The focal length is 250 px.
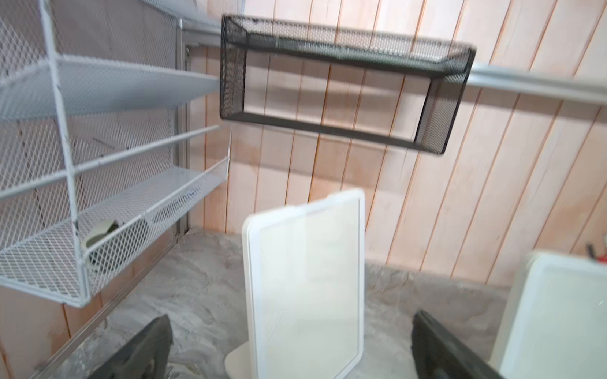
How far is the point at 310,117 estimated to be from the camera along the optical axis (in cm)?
45.8

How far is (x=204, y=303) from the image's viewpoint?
0.37 metres

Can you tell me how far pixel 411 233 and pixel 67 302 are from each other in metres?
0.57

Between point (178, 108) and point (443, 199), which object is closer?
point (178, 108)

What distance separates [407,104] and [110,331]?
56.9 centimetres

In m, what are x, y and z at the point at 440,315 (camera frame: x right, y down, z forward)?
(0.231, 0.201, 0.435)

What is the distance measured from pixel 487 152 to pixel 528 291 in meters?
0.37

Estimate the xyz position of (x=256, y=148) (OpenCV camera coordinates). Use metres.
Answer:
(-0.098, -0.078, 0.497)

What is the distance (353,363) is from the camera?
0.32 meters

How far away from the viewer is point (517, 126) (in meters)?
0.49

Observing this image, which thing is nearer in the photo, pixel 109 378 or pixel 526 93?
pixel 109 378

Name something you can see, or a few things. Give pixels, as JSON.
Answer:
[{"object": "white mesh shelf", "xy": [22, 256]}, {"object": "black mesh rack", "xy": [344, 49]}]

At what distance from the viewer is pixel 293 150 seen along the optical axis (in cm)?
49.5

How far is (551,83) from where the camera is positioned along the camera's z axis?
1.392ft

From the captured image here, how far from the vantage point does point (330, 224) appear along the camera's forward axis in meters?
0.25

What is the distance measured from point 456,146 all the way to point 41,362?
0.72 meters

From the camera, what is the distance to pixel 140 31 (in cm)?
32.5

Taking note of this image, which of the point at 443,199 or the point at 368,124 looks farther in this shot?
the point at 443,199
